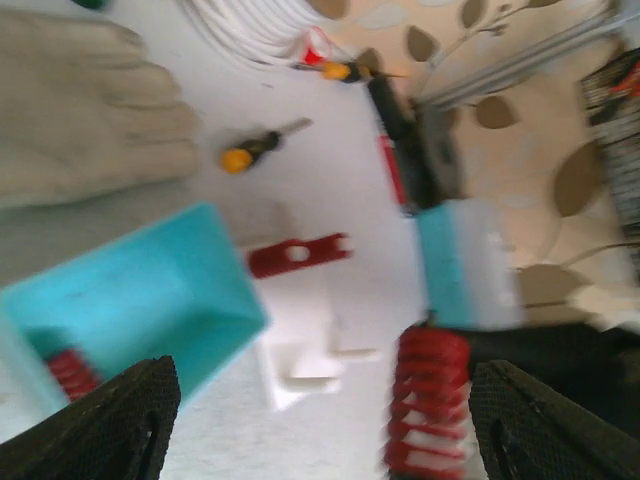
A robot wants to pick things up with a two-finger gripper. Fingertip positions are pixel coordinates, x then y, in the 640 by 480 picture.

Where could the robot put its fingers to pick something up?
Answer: [[240, 135], [261, 171]]

